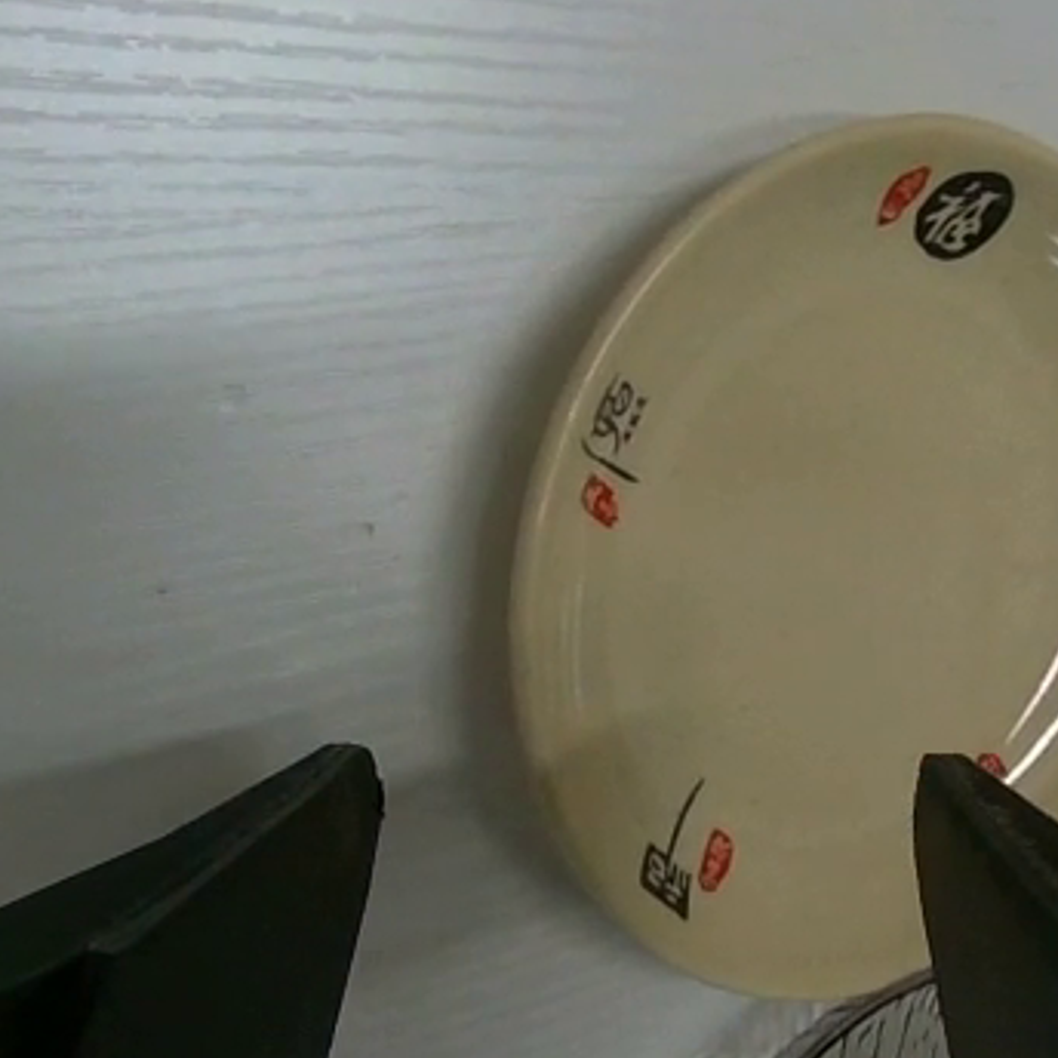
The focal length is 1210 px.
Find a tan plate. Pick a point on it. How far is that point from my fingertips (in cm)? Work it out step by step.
Where the fingertips would meet: pixel (637, 778), depth ≈ 14.9 cm
Tan plate: pixel (859, 539), depth ≈ 22.0 cm
Forward = object depth − fingertip depth = 22.0 − 14.9 = 7.1 cm
Right of the fingertips ≈ 3.8 cm
Down from the fingertips ≈ -3.5 cm
Straight-line distance = √(forward² + right² + down²) = √(7.1² + 3.8² + (-3.5)²) = 8.8 cm
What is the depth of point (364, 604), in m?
0.18
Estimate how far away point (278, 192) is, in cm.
15.6
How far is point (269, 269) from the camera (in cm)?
15.8
